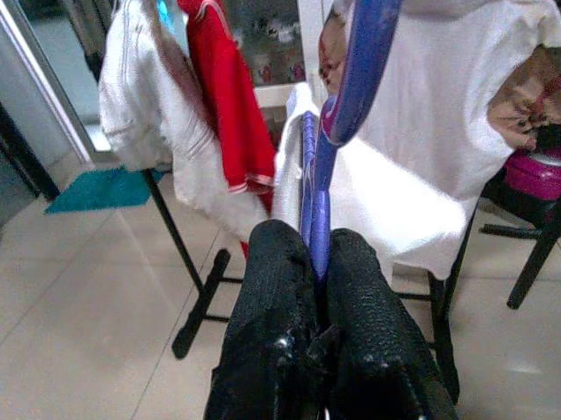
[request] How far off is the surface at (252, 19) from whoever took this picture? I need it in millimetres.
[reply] around 1019 mm
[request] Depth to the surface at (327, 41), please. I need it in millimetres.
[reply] around 610 mm
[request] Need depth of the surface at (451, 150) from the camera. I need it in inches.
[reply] around 21 in
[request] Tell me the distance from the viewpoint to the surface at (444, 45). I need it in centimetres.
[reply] around 47 cm
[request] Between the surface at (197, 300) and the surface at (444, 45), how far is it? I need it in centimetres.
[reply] around 84 cm
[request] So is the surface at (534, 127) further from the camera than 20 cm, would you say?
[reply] yes
